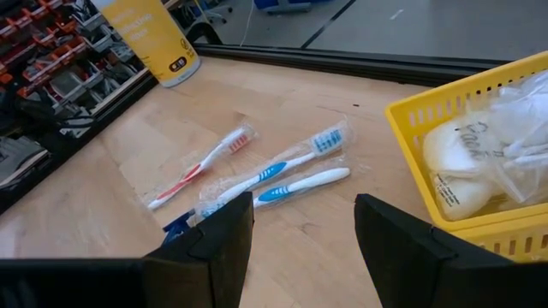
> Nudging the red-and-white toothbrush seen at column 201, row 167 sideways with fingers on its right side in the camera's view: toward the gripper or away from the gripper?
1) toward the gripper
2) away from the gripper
2)
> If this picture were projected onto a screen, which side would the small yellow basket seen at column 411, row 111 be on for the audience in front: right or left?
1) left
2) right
2)
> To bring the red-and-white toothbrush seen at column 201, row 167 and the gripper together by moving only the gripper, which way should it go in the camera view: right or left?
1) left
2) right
1)
